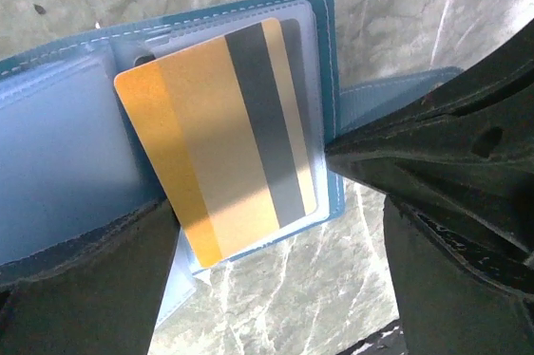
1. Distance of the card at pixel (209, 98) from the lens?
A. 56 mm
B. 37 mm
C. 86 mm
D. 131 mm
D
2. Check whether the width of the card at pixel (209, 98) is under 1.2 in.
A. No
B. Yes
A
